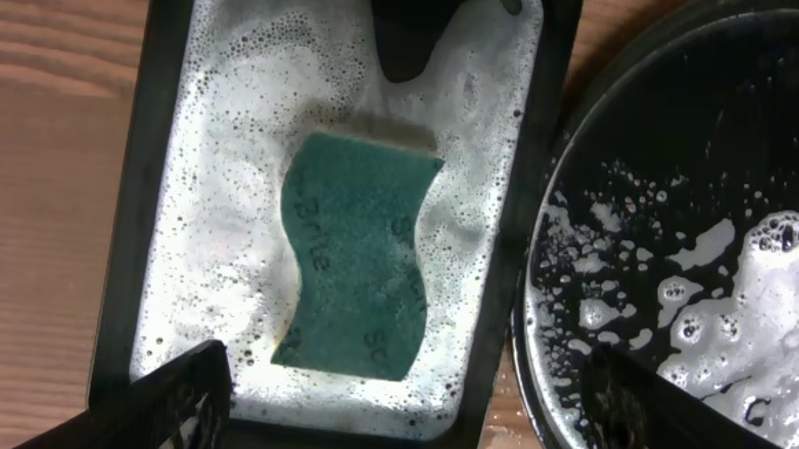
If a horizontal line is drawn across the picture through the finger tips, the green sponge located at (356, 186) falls above it.
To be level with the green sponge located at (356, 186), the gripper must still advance 12.4 centimetres.
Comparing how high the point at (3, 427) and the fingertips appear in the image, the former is lower.
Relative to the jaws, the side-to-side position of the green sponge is 2.3 centimetres to the left.
